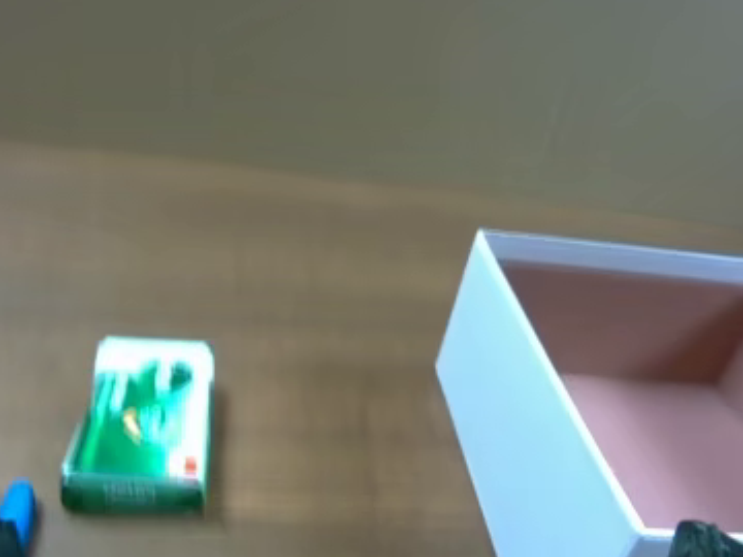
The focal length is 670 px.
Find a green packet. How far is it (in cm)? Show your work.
Pixel: (137, 452)
Opposite edges: (81, 423), (209, 430)
Size in pixels = √((209 − 81)² + (430 − 423)²) = 128 px
Real size ≈ 5.4 cm
Depth = focal length × real size / size in pixels = 670 × 5.4 / 128 = 28.3 cm
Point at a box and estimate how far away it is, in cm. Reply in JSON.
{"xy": [673, 390], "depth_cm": 41.8}
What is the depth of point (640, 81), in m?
0.581
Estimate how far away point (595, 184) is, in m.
0.638
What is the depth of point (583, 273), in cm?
37.0
